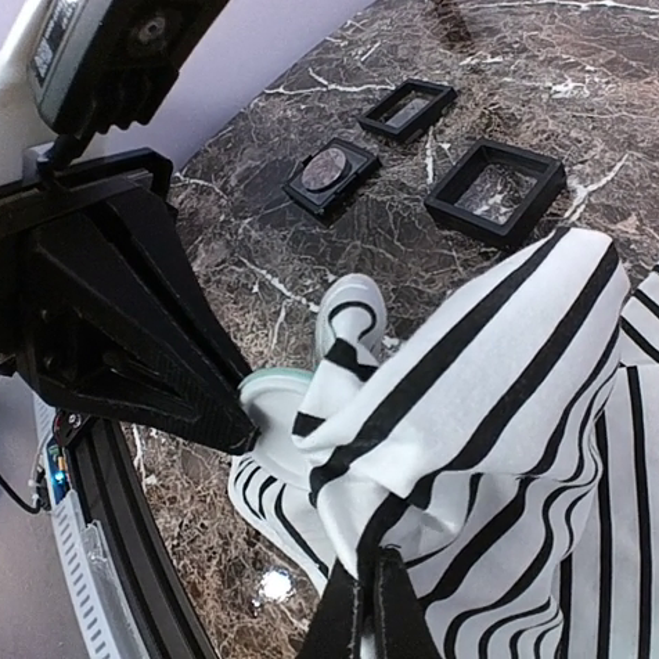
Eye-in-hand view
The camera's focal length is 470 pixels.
(1) To open up space between the gripper and the garment at (554, 422), which way should the gripper move sideways? Answer in JSON.
Solution: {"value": "left"}
(2) which way does the garment at (554, 422) move in the image to get to the small black box at (493, 198), up or down? Answer in JSON.
Solution: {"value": "up"}
(3) Seen from the camera, does the small black box at (493, 198) appear closer or farther than the garment at (554, 422)? Answer in JSON.
Solution: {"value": "farther"}
(4) If the gripper wants to steer clear of the small black box at (493, 198), which way should it move laterally? Answer in JSON.
Solution: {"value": "left"}
